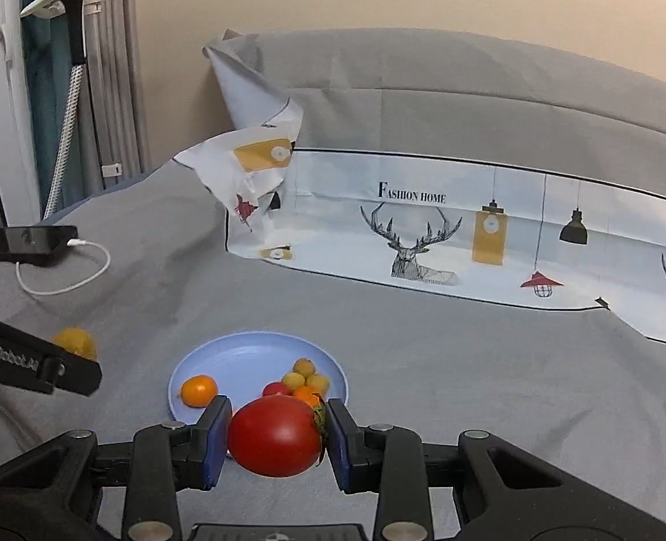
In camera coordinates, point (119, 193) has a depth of 0.569 metres.
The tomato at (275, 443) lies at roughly 0.112 metres from the camera.
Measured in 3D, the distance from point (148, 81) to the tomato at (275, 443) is 1.212 metres.
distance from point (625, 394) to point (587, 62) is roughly 0.565 metres
